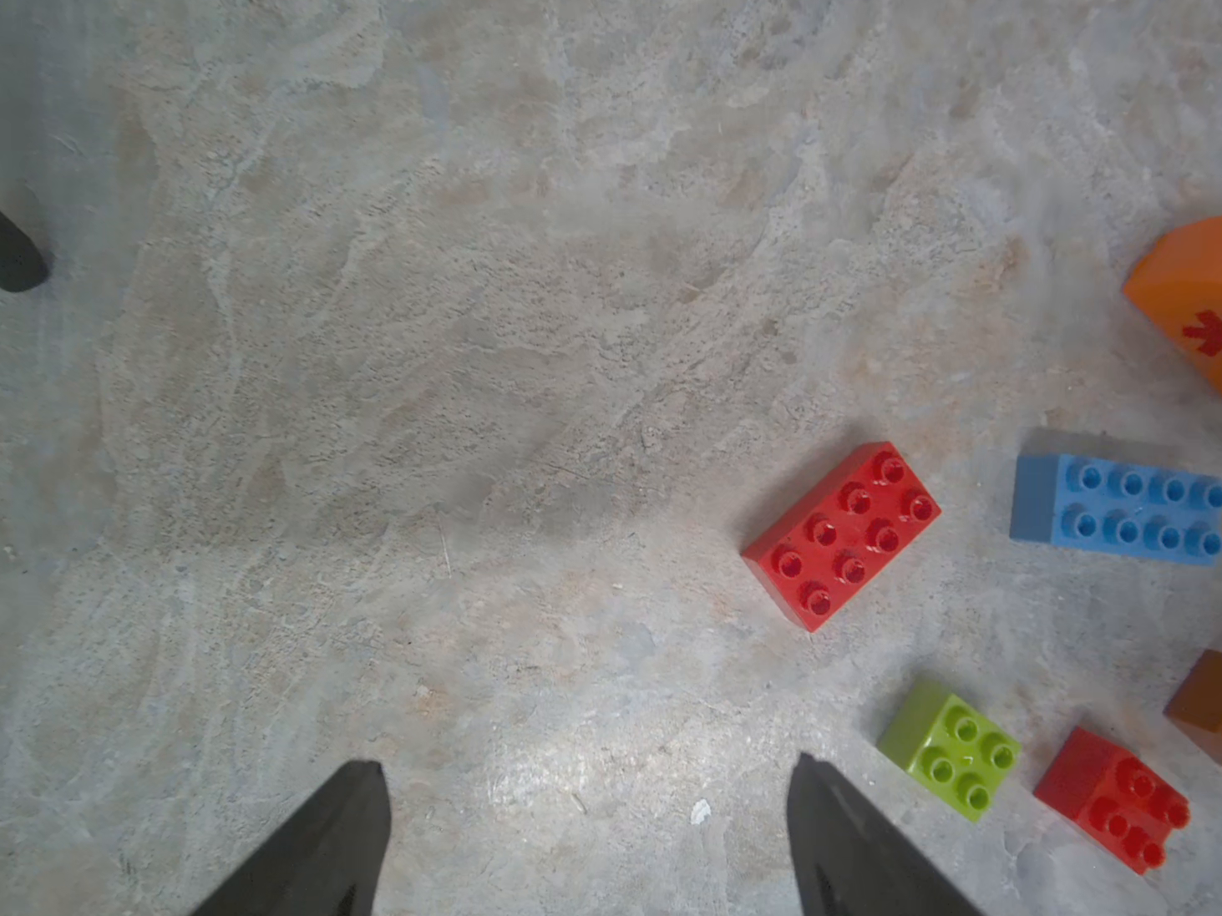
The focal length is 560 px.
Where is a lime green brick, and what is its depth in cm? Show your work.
Pixel: (944, 742)
Endpoints: (923, 784), (977, 712)
Span in the image = sqrt((977 - 923)^2 + (784 - 712)^2) = 90 px
Physical span: about 3.0 cm
Distance from the camera = focal length * physical span / span in the image = 560 * 3.0 / 90 = 18.7 cm
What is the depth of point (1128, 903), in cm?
21.8
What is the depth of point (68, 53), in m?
0.20
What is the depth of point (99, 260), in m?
0.20
